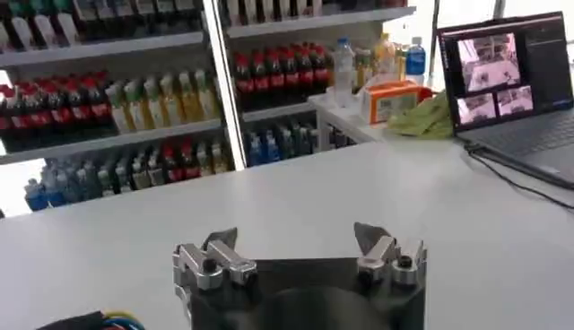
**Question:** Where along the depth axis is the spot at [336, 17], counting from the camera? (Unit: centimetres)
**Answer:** Close to 127.8 cm.

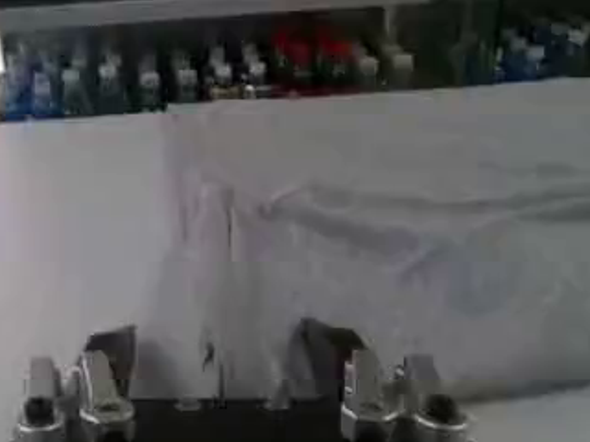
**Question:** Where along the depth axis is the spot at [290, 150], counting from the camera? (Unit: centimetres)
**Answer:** Close to 37.5 cm.

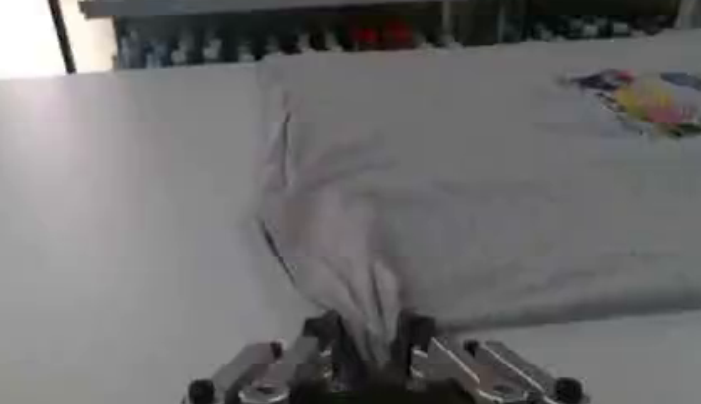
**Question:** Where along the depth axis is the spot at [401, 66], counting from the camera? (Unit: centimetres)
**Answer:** Close to 50.8 cm.

